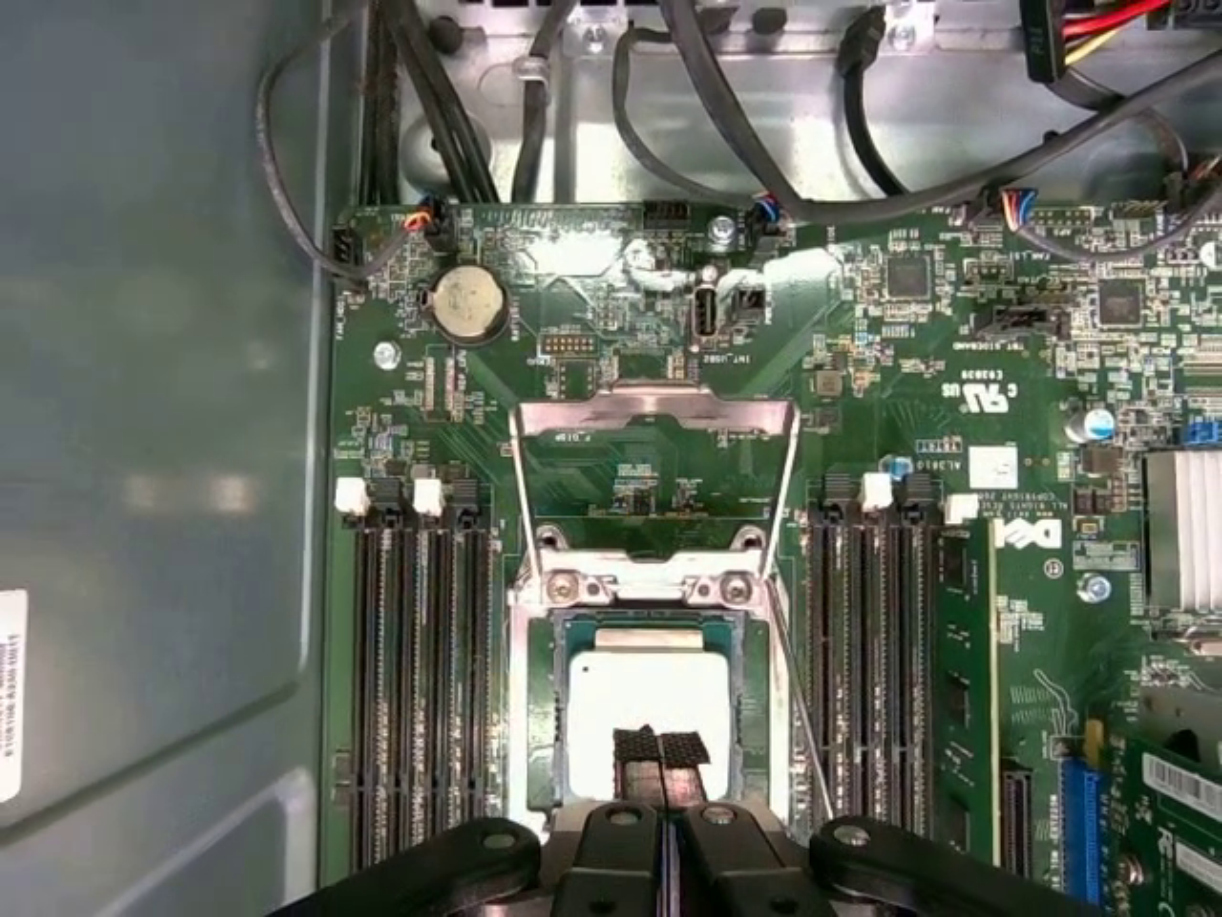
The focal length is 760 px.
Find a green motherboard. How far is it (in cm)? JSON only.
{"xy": [913, 434], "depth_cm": 20.8}
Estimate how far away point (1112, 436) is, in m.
0.20
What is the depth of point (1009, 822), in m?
0.19
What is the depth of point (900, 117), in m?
0.23
